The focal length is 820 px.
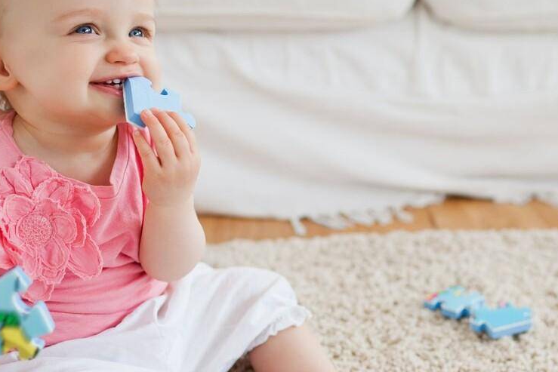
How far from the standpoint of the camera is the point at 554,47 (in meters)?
1.57

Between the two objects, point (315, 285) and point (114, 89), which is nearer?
point (114, 89)

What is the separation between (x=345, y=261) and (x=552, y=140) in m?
0.55

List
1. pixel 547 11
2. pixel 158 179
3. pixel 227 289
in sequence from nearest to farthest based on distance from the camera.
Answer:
pixel 158 179, pixel 227 289, pixel 547 11

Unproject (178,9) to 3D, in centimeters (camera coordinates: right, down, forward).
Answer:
(-17, -31, 146)

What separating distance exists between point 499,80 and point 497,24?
106mm

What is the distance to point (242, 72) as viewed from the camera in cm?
152

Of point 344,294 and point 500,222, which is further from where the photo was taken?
point 500,222

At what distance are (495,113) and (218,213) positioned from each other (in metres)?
0.57

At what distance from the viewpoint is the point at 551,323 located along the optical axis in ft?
3.90

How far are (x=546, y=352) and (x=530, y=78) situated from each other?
652mm

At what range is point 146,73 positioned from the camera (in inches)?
36.4

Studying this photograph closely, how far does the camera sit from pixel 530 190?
5.37ft

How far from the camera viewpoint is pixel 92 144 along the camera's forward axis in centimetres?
96

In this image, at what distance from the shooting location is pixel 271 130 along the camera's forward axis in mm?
1555

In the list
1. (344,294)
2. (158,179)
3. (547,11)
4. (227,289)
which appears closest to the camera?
(158,179)

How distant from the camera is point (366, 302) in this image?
4.14 feet

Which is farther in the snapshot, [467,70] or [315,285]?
[467,70]

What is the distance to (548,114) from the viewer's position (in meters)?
1.60

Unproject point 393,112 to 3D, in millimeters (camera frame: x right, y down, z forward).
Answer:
(221, -142, 1574)

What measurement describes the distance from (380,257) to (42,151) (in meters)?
0.65

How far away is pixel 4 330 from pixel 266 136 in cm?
84

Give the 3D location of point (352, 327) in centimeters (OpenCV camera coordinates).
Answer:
(11, 21, 119)
